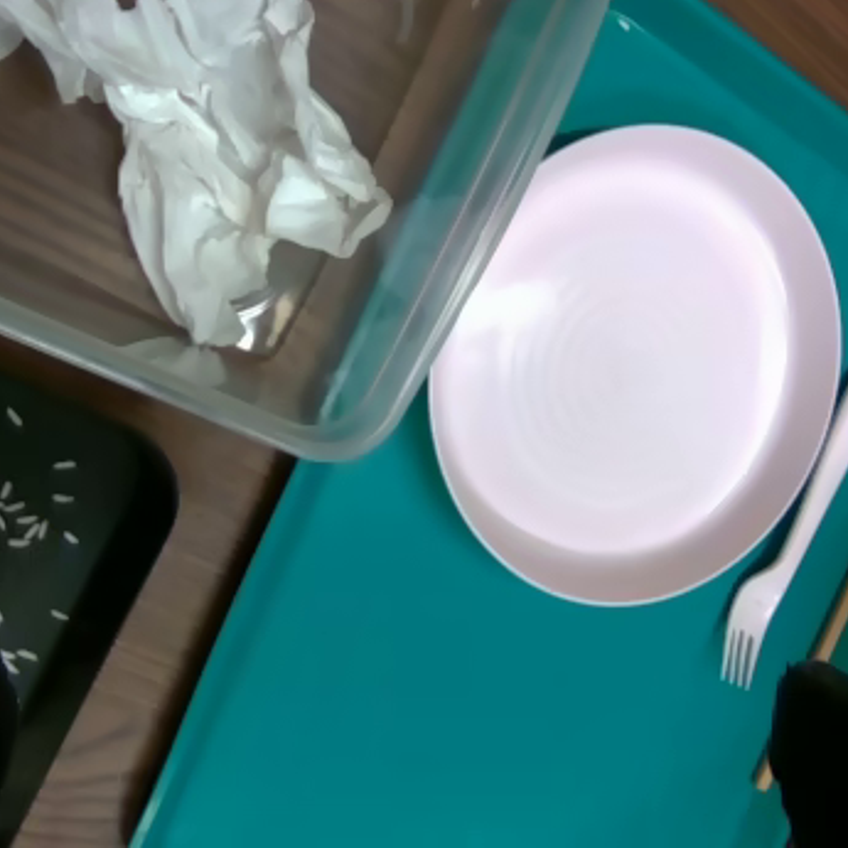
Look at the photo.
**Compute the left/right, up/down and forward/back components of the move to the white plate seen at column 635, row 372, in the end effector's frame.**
9.8 centimeters right, then 5.9 centimeters down, then 23.0 centimeters forward

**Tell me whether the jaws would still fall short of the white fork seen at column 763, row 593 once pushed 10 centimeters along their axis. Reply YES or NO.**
YES

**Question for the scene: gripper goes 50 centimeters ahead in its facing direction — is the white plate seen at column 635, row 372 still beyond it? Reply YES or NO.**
NO

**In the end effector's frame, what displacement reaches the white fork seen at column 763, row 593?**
16.8 centimeters right, then 16.3 centimeters down, then 21.8 centimeters forward

